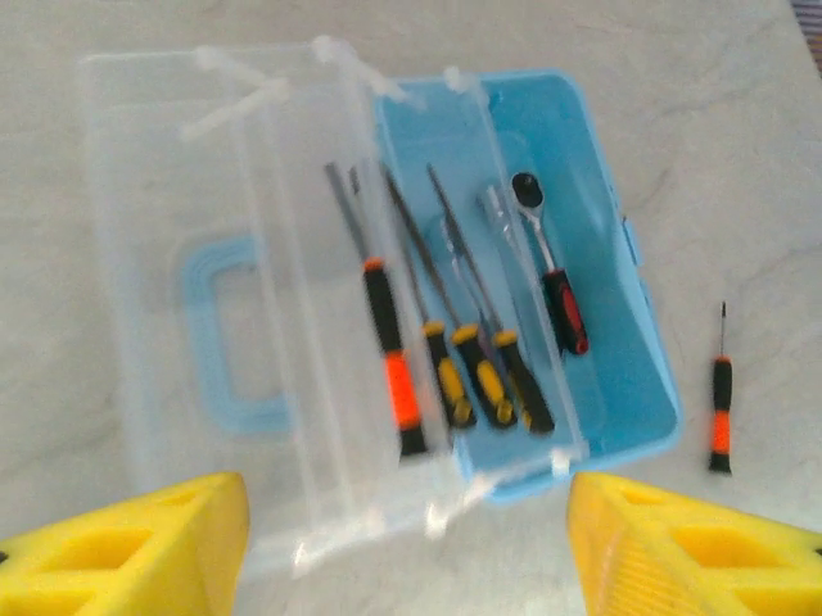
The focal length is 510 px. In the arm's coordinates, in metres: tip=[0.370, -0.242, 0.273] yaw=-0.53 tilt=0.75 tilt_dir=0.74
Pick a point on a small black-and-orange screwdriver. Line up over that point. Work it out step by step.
Small black-and-orange screwdriver: pixel (719, 411)
Spot straight below the gripper: (303, 459)
Error right in the image ≈ 0.327 m
Error up in the image ≈ 0.033 m
Image right, in the arm's axes = (cos(yaw), sin(yaw)) = (cos(-0.53), sin(-0.53)) = (0.863, -0.506)
Image up, in the arm's axes = (-sin(yaw), cos(yaw)) = (0.506, 0.863)
Move = error right × image right + error up × image up = 0.327 × (0.863, -0.506) + 0.033 × (0.506, 0.863) = (0.299, -0.137) m
Goal = tip + move = (0.370, -0.242) + (0.299, -0.137) = (0.669, -0.379) m
Length of the move = √(0.299² + (-0.137)²) = 0.329 m
Lined up already (within 0.02 m)? 0.329 ≥ 0.02, so no
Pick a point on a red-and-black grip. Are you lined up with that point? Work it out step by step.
Red-and-black grip: pixel (555, 289)
Spot straight below the gripper: (303, 459)
Error right in the image ≈ 0.178 m
Error up in the image ≈ 0.120 m
Image right, in the arm's axes = (cos(yaw), sin(yaw)) = (cos(-0.53), sin(-0.53)) = (0.863, -0.506)
Image up, in the arm's axes = (-sin(yaw), cos(yaw)) = (0.506, 0.863)
Move = error right × image right + error up × image up = 0.178 × (0.863, -0.506) + 0.120 × (0.506, 0.863) = (0.214, 0.013) m
Goal = tip + move = (0.370, -0.242) + (0.214, 0.013) = (0.584, -0.229) m
Length of the move = √(0.214² + 0.013²) = 0.214 m
Lined up (within 0.02 m)? 0.214 ≥ 0.02, so no
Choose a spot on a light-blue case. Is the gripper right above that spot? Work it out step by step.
Light-blue case: pixel (610, 372)
Spot straight below the gripper: (303, 459)
Error right in the image ≈ 0.212 m
Error up in the image ≈ 0.058 m
Image right, in the arm's axes = (cos(yaw), sin(yaw)) = (cos(-0.53), sin(-0.53)) = (0.863, -0.506)
Image up, in the arm's axes = (-sin(yaw), cos(yaw)) = (0.506, 0.863)
Move = error right × image right + error up × image up = 0.212 × (0.863, -0.506) + 0.058 × (0.506, 0.863) = (0.212, -0.057) m
Goal = tip + move = (0.370, -0.242) + (0.212, -0.057) = (0.582, -0.299) m
Length of the move = √(0.212² + (-0.057)²) = 0.220 m
Lined up (within 0.02 m)? 0.220 ≥ 0.02, so no
